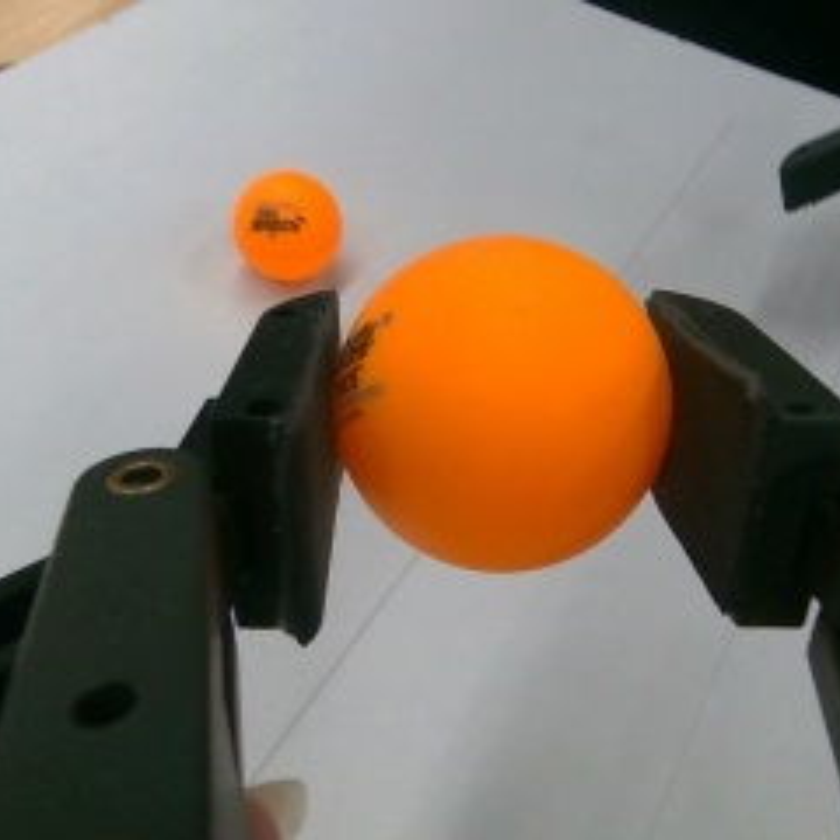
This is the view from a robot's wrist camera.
**Question:** Measure the width of the ball @ [288, 211] from the image. I need it in m. No need to be exact.
**Answer:** It measures about 0.04 m.

